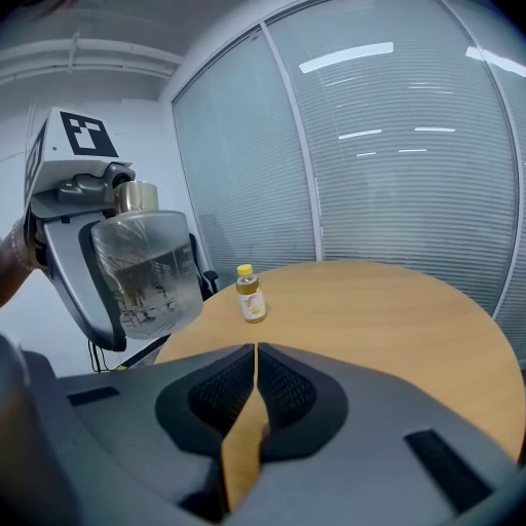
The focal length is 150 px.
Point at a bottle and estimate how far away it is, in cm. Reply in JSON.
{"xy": [251, 296], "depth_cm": 42.4}
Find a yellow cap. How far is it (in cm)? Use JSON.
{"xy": [245, 269], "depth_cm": 42.2}
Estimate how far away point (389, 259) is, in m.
0.623
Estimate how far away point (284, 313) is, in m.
0.465
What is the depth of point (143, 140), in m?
1.071
